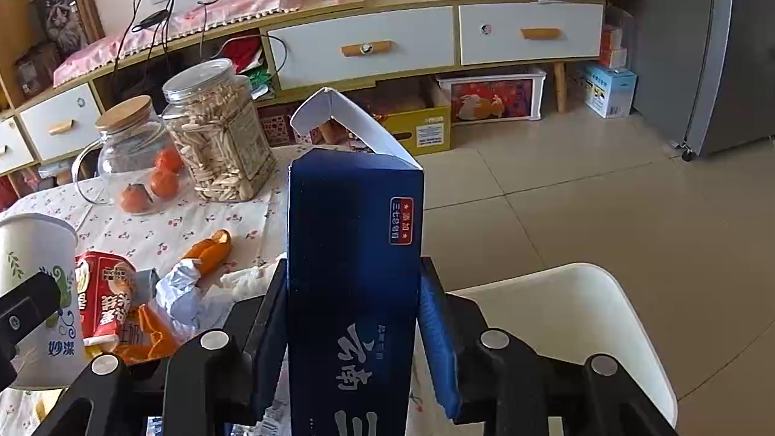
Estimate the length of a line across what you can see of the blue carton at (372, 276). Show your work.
Real size ≈ 3.8 cm
Endpoints: (288, 275), (420, 278)
Size in pixels = √((420 − 288)² + (278 − 275)²) = 132 px
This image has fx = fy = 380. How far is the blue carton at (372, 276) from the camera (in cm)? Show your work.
Depth = focal length × real size / size in pixels = 380 × 3.8 / 132 = 10.9 cm
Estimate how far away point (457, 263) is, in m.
0.70
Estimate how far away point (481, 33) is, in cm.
89.3
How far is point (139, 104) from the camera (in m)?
0.41
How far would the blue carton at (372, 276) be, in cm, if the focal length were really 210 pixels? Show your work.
Depth = focal length × real size / size in pixels = 210 × 3.8 / 132 = 6.0 cm
